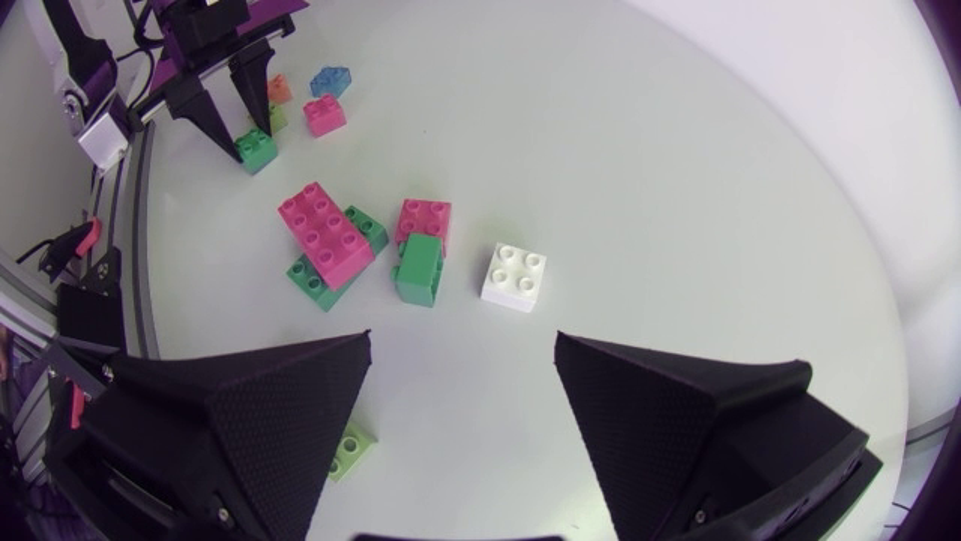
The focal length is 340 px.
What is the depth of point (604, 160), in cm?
27.2
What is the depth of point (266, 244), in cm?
22.1
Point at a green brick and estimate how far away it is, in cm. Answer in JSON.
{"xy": [418, 269], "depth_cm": 18.2}
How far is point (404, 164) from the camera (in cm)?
25.9
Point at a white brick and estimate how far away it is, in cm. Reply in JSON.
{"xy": [514, 278], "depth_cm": 19.4}
